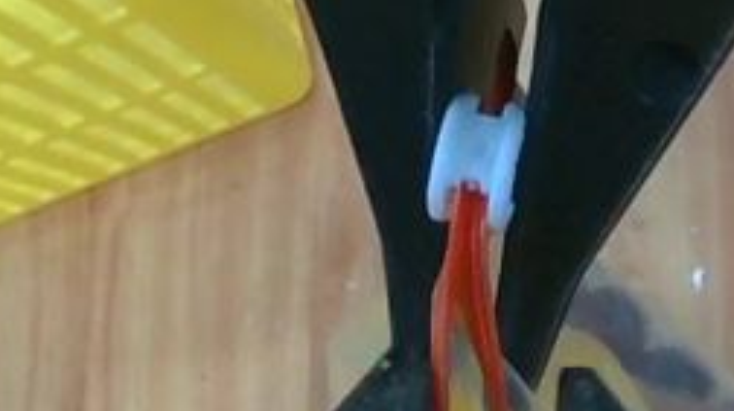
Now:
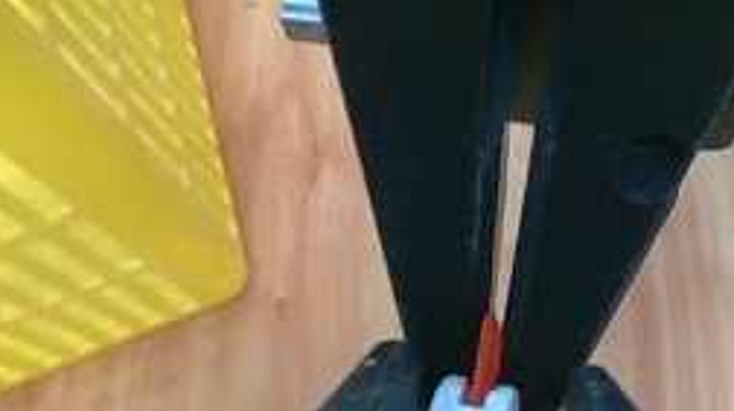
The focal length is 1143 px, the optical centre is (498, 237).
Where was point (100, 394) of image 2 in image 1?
[165, 201]
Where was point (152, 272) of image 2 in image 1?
[214, 76]
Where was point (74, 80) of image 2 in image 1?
out of view
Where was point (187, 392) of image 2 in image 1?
[253, 198]
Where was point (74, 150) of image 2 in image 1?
out of view
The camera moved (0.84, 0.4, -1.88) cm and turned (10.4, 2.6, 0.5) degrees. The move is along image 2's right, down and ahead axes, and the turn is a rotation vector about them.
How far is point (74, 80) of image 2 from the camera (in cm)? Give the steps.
In image 1: out of view, so can't triangulate
Depth by eye ~ 29.6 cm
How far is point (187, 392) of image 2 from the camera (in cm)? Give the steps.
In image 1: (253, 198)
Lens distortion: small
Without the rotation = (253, 198) rotated by (-10.4, -2.6, -0.5) degrees = (196, 410)
Parallax in y = 410 - 392 = 18 px
Pixels from centre = 410 - 237 = 173 px
Depth = (focal length * move down - pixels from centre * move ahead) / parallax = (1143 * 0.4 - 173 * (-1.88)) / 18 = (457.2 - (-325.24)) / 18 = 782.44 / 18 = 43.5 cm
